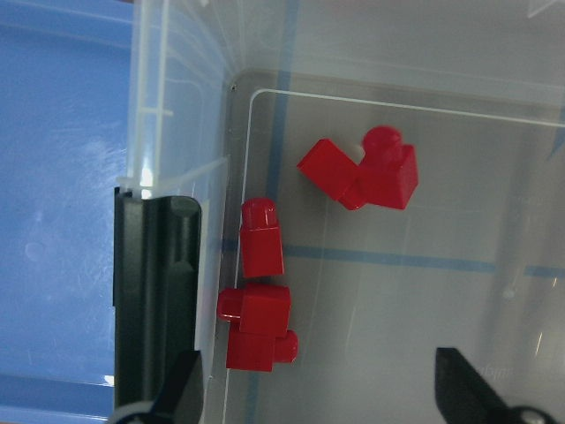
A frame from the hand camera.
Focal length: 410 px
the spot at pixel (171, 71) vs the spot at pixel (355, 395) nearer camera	spot at pixel (171, 71)
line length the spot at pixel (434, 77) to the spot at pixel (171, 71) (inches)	8.2
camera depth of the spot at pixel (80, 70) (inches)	12.4
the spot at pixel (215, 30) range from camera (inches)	8.5
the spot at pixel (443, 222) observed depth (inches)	14.0
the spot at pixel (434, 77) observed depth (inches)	11.8
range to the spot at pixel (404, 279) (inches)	14.3
